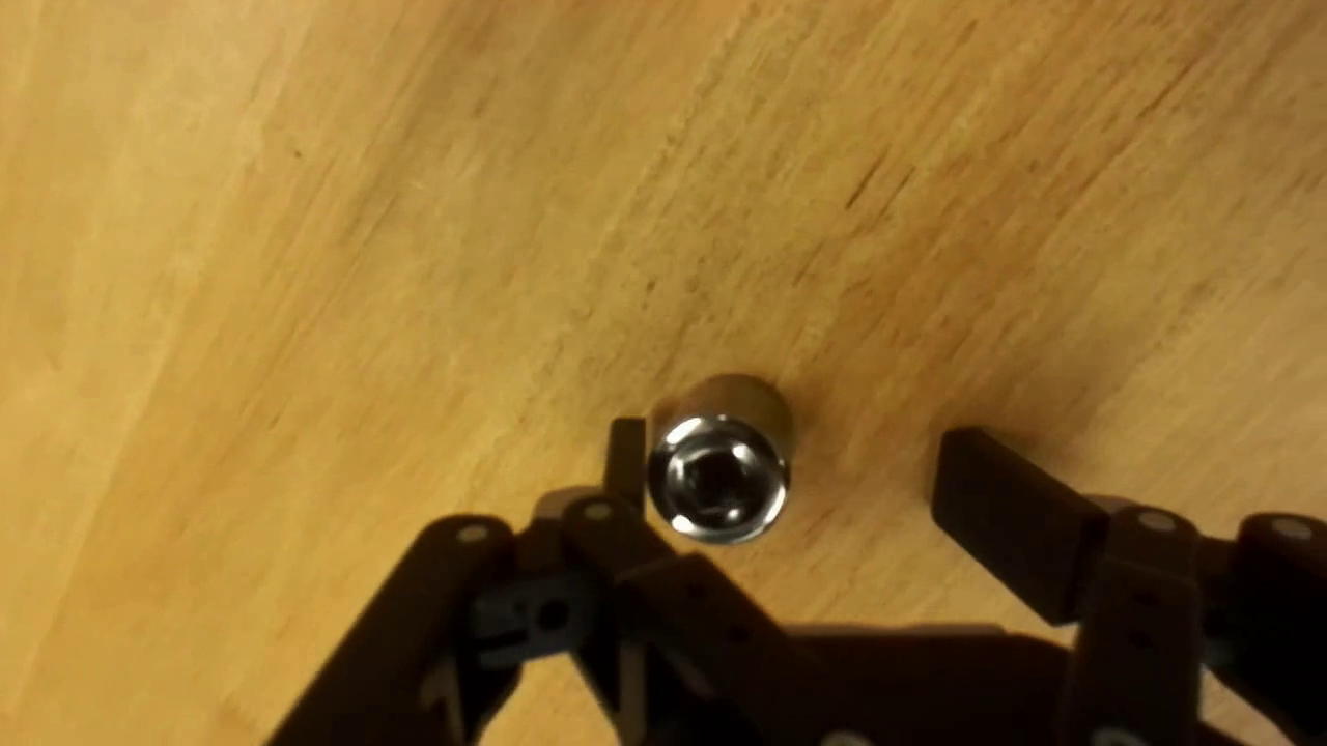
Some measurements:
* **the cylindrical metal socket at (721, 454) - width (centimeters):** 2.7
